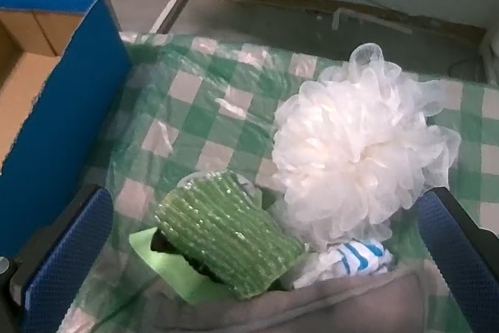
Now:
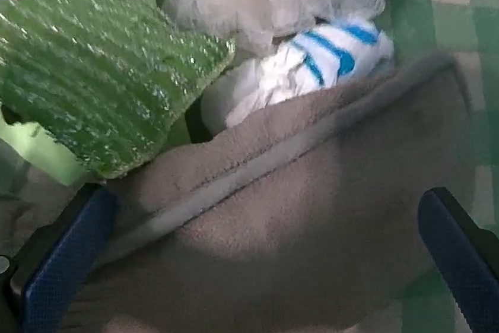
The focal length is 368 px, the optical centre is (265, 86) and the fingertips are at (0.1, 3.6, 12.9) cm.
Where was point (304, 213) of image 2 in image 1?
out of view
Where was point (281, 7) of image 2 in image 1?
[336, 231]
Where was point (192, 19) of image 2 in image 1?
[286, 224]
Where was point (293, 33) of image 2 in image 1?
[338, 243]
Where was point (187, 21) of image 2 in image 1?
[283, 224]
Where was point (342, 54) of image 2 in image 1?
[362, 259]
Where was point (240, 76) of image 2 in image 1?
[307, 261]
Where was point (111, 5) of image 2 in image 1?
[247, 211]
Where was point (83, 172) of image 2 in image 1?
[211, 290]
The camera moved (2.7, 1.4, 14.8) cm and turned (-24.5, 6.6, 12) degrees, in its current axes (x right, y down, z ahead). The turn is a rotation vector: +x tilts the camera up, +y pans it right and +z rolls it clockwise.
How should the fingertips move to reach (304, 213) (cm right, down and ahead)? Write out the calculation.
In image 1: out of view, so can't triangulate
Estimated depth ≈ 11.8 cm
Right of the camera ≈ 1.3 cm
Down from the camera ≈ 4.3 cm
Offset = (right, down, depth) − fingertips = (1.3, 4.3, 11.8) − (0.1, 3.6, 12.9) = (1.2, 0.7, -1.1) cm
Would the fingertips close on that exact spot? yes
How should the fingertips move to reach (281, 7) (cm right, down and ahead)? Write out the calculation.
In image 1: (336, 231)
Lens distortion: too large to triangulate
Estimated depth ≈ 15.3 cm
Right of the camera = (x − centre x) × depth / focal length = (281 − 265) × 15.3 / 368 = 0.7 cm
Down from the camera = (y − centre y) × depth / focal length = (7 − 86) × 15.3 / 368 = -3.3 cm
Offset = (right, down, depth) − fingertips = (0.7, -3.3, 15.3) − (0.1, 3.6, 12.9) = (0.6, -6.9, 2.4) cm
Would the fingertips close on that exact spot? no
